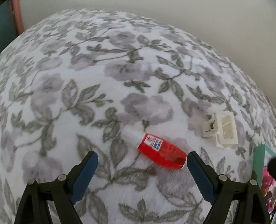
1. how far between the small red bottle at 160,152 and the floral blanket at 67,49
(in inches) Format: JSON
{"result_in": 10.1}
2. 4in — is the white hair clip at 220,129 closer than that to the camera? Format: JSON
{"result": false}
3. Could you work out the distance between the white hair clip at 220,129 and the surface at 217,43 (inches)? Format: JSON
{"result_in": 13.9}
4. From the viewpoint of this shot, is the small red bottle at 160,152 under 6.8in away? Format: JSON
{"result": true}
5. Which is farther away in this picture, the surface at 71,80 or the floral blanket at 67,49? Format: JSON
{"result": "floral blanket at 67,49"}
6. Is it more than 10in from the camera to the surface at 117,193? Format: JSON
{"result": false}
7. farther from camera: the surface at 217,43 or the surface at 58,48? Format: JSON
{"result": "surface at 217,43"}
